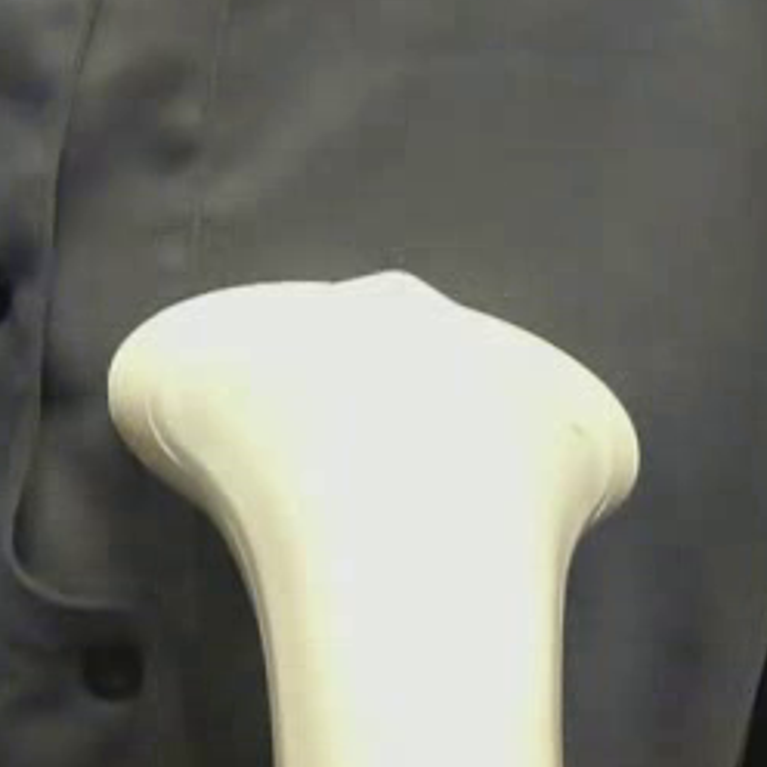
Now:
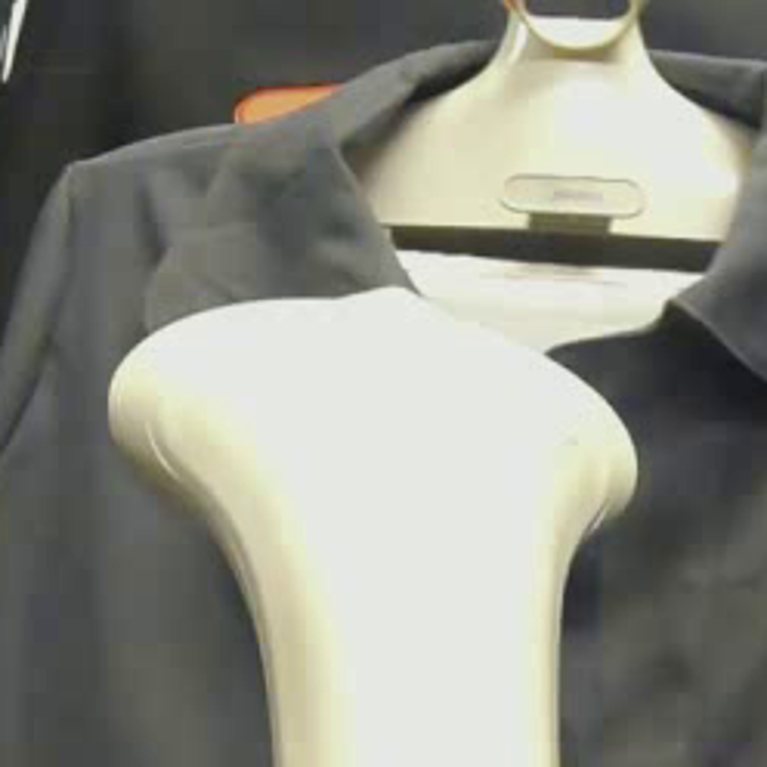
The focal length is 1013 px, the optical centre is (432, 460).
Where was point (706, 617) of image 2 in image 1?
out of view
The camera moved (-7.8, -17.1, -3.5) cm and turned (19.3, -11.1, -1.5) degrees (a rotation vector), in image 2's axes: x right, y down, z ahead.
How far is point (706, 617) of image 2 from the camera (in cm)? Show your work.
In image 1: out of view, so can't triangulate
Depth by eye ≈ 30.3 cm
